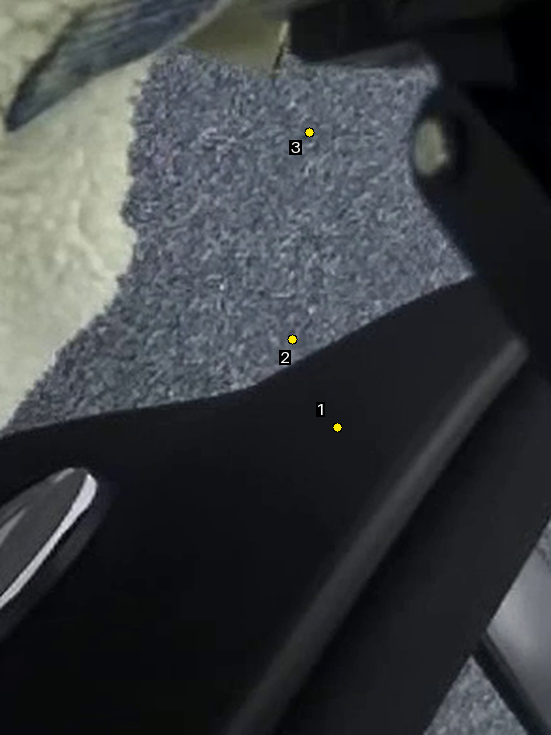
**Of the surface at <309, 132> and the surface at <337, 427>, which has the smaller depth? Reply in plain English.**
The nearer one is the surface at <337, 427>.

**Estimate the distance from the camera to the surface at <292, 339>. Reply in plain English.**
It's 66.3 in away.

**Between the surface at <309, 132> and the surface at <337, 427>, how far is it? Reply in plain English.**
~51.5 in

